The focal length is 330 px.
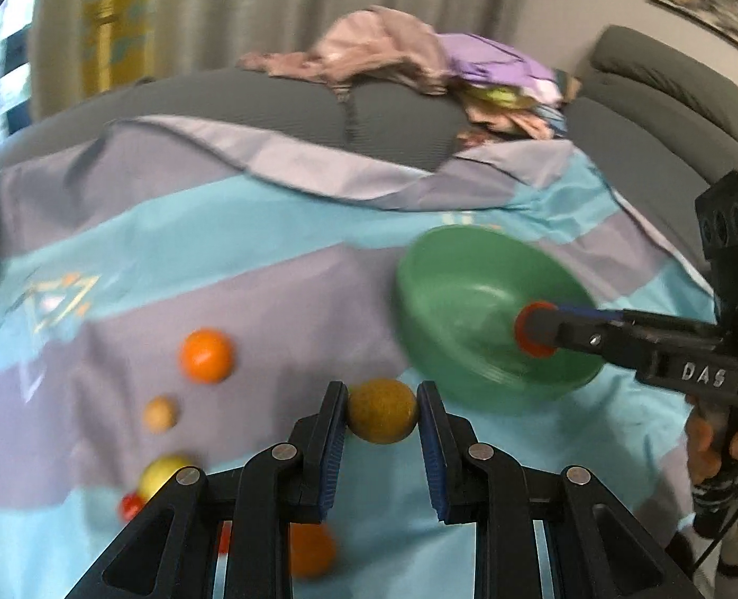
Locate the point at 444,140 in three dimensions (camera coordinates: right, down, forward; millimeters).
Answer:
(151, -326, 597)

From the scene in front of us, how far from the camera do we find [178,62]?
23.15 inches

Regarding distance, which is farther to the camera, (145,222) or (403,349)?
(145,222)

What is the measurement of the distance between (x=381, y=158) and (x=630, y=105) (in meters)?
0.767

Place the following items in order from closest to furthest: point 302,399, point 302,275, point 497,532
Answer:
point 497,532 < point 302,399 < point 302,275

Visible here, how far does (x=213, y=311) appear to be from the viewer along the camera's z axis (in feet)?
0.918

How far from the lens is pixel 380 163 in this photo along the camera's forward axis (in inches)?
19.61

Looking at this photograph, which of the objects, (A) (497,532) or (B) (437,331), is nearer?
(A) (497,532)

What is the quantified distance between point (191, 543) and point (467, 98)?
2.586 ft

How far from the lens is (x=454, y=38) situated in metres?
0.545

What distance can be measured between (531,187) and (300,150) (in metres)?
0.465

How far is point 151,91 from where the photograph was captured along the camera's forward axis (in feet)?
1.163

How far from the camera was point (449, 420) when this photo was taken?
92 mm

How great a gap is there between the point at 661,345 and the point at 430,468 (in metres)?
0.096

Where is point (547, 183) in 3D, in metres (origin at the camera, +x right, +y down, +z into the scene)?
(0.379, -0.252, 0.594)

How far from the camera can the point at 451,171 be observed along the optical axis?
56.7 cm

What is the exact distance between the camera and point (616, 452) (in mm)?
225

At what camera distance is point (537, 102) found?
1.829ft

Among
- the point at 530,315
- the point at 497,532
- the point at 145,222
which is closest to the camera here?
the point at 497,532

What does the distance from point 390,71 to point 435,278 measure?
44.8 centimetres

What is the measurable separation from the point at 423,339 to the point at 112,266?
38.2cm

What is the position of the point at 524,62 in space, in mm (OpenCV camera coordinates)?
(319, -507, 497)
